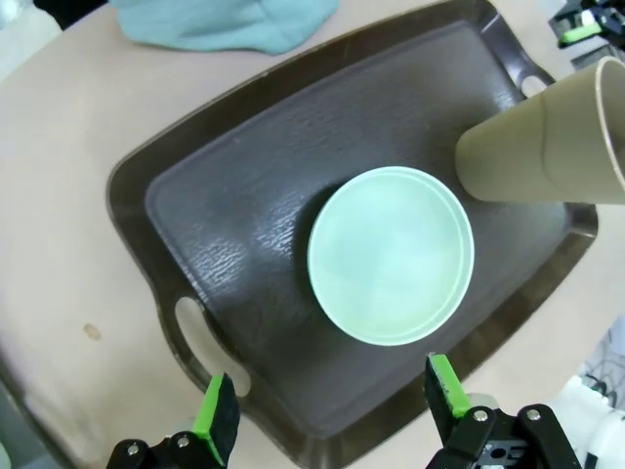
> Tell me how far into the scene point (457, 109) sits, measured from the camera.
0.300 m
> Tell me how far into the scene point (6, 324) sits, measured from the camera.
0.195 m
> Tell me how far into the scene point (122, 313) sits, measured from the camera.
0.226 m
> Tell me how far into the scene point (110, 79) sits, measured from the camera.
0.213 m
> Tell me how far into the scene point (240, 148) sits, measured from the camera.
0.244 m
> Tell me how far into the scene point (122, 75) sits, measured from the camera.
0.215 m
